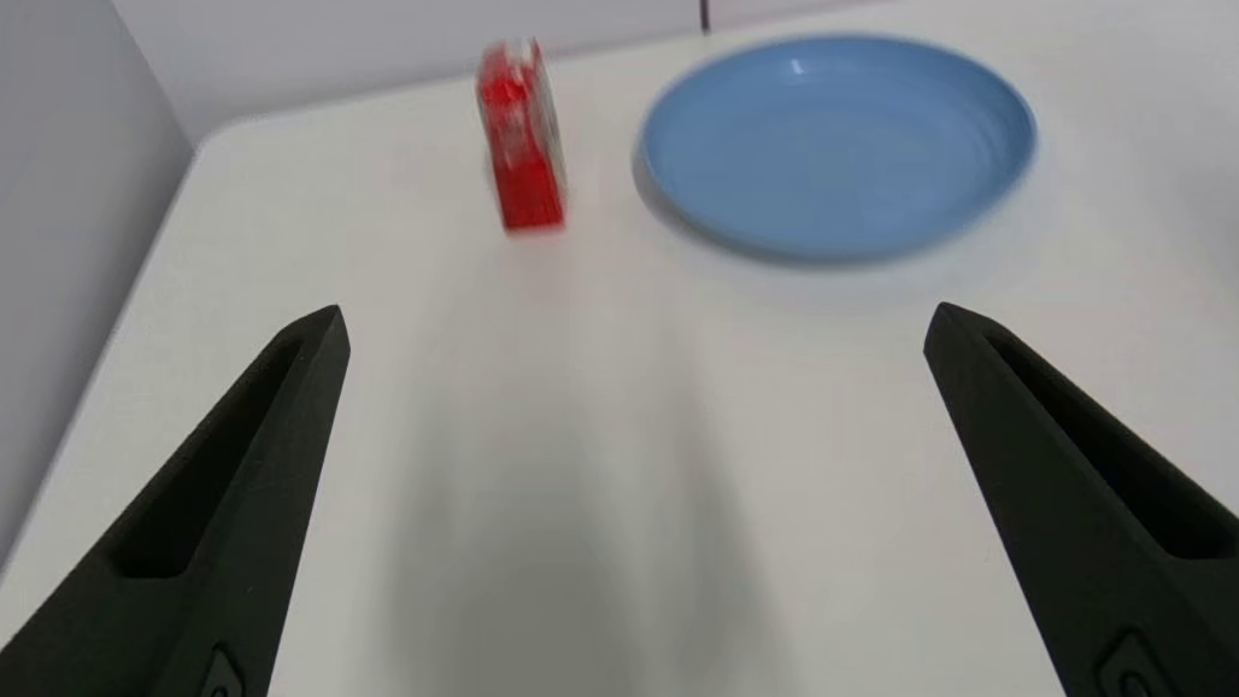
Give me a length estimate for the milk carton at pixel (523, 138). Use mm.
95 mm
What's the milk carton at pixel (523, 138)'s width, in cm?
3.6 cm
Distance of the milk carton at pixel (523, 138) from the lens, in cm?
38.3 cm
